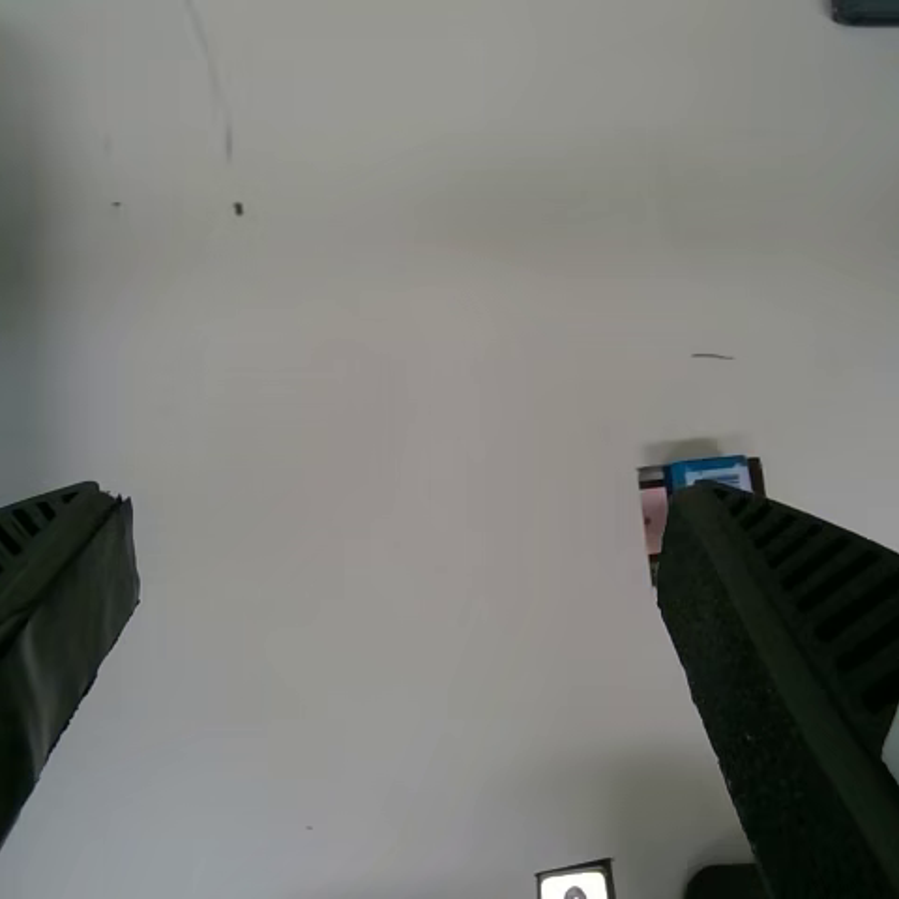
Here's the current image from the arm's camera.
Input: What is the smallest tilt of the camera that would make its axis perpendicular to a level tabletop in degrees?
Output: 12 deg
